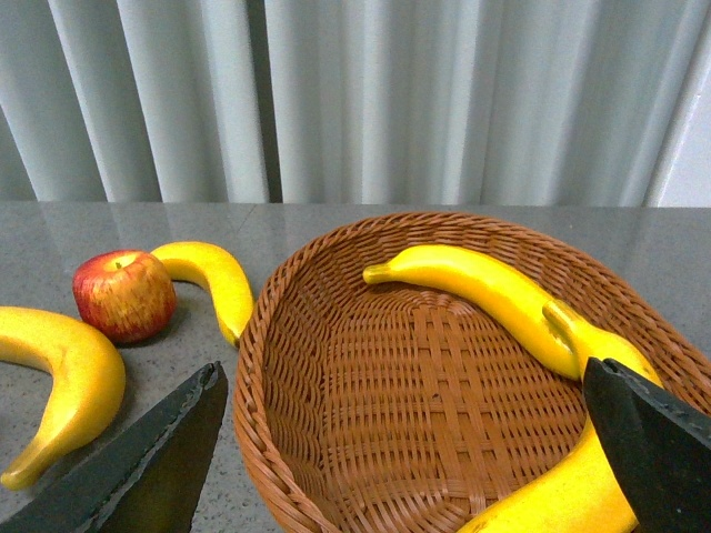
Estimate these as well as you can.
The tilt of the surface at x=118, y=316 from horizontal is 81°.
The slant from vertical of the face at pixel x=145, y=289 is 19°.
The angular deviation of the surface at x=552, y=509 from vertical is 80°.
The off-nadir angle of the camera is 61°.
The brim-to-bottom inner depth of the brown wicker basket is 5.7 cm.
